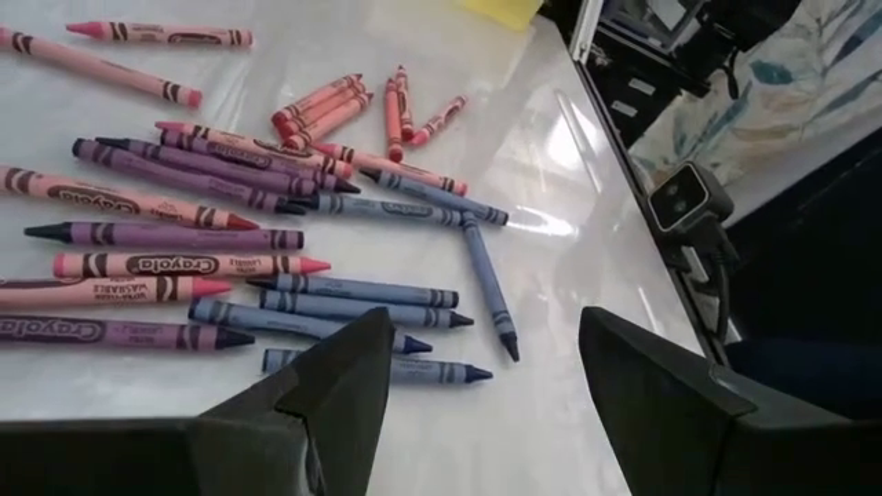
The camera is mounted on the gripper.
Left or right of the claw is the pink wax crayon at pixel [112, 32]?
Left, as far as I can tell.

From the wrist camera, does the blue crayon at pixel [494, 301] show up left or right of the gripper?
Right, as far as I can tell.

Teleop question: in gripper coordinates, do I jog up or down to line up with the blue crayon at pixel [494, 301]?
Move down.

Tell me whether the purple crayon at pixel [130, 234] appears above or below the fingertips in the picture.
In the picture, the purple crayon at pixel [130, 234] is above the fingertips.

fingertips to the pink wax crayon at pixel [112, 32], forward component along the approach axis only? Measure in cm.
Close to 16.6cm.

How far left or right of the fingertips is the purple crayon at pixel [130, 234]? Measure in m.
I'd say 0.126m left.

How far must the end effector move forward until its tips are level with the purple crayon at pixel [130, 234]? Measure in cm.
5.8cm ahead.

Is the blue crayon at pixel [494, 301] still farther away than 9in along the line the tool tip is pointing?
no

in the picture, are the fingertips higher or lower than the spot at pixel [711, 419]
The fingertips are higher in the picture.

